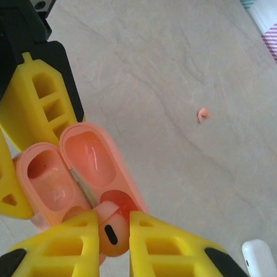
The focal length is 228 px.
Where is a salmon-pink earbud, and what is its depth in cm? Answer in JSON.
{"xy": [114, 235], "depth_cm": 8.6}
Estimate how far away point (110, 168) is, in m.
0.10
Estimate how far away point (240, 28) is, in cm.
57.7
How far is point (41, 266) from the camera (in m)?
0.06
